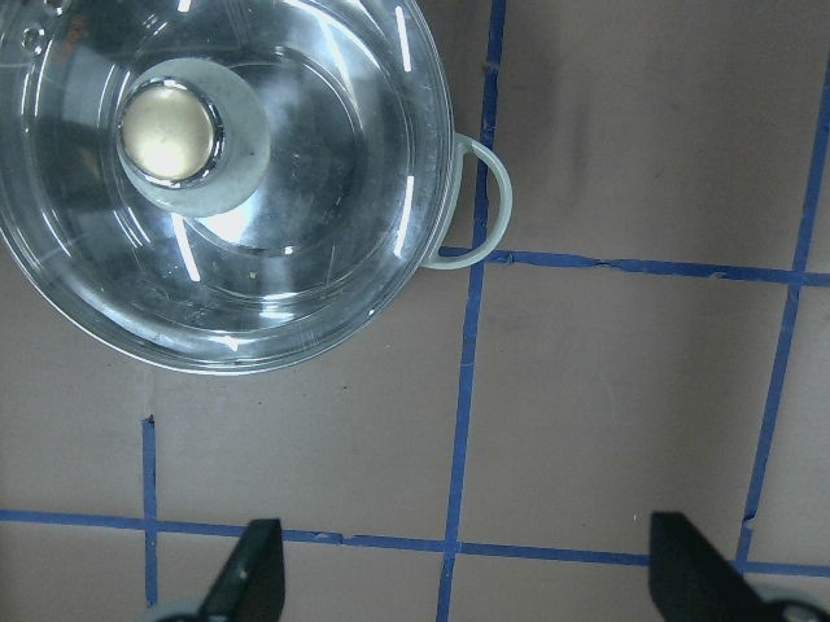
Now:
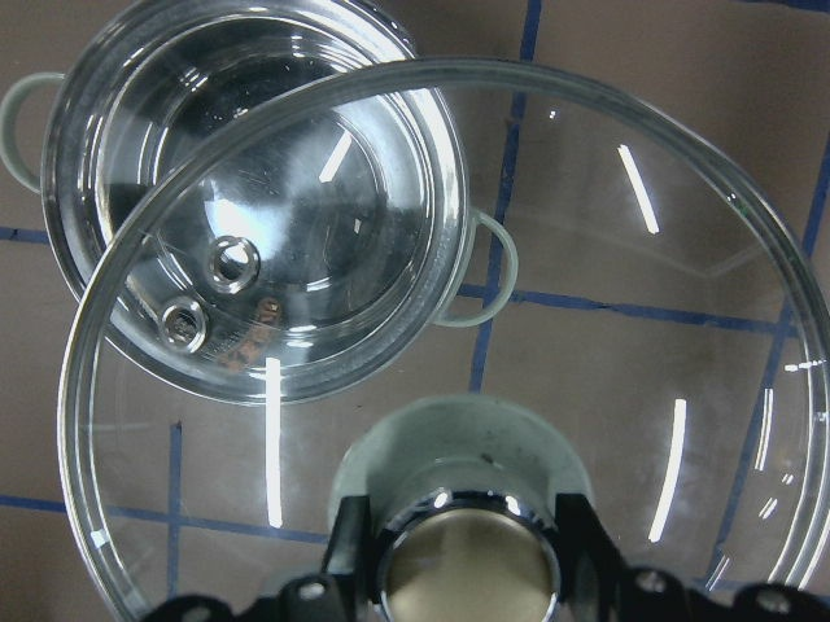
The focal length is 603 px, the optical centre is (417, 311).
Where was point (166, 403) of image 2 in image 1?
[135, 397]
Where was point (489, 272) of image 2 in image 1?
[475, 233]
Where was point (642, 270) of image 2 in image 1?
[640, 220]
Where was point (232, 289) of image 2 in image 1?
moved
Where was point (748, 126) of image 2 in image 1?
[743, 57]
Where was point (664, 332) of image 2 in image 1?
[669, 287]
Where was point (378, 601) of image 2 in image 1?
moved
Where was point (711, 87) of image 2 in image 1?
[700, 17]
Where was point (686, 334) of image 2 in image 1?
[693, 289]
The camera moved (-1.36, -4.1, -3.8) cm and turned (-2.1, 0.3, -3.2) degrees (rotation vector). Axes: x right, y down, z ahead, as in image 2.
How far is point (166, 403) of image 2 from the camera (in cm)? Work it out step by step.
Same point in image 1: (135, 397)
Lens distortion: small
Without the rotation = (135, 397) rotated by (2.1, -0.3, 3.2) degrees = (129, 359)
Disparity in y = 359 - 403 = -44 px
Pixels from centre = 359 - 311 = 48 px
Depth = (focal length · move down - pixels from centre · move ahead) / disparity = (603 · (-4.1) - 48 · (-3.8)) / (-44) = (-2472.3 - (-182.4)) / (-44) = -2289.9 / (-44) = 52.0 cm
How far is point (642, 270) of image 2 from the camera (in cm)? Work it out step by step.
Same point in image 1: (640, 220)
Lens distortion: small
Without the rotation = (640, 220) rotated by (2.1, -0.3, 3.2) degrees = (643, 210)
Disparity in y = 210 - 270 = -60 px
Pixels from centre = 210 - 311 = -101 px
Depth = (focal length · move down - pixels from centre · move ahead) / disparity = (603 · (-4.1) - (-101) · (-3.8)) / (-60) = (-2472.3 - 383.8) / (-60) = -2856.1 / (-60) = 47.6 cm
